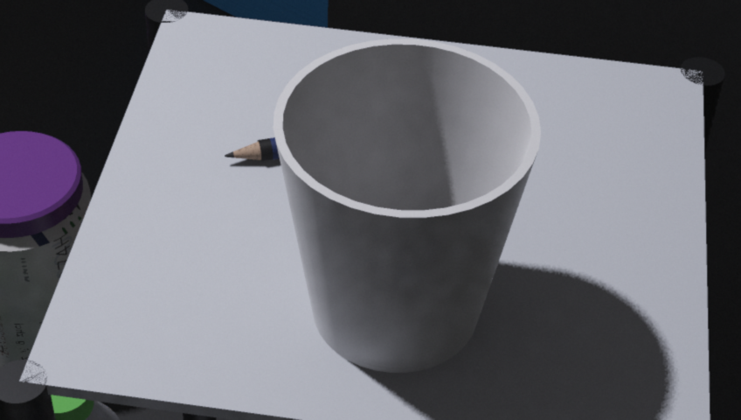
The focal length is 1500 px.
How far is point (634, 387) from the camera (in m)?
0.52
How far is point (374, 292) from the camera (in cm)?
48.5
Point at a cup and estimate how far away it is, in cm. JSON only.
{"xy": [403, 157], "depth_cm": 53.7}
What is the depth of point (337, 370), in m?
0.52
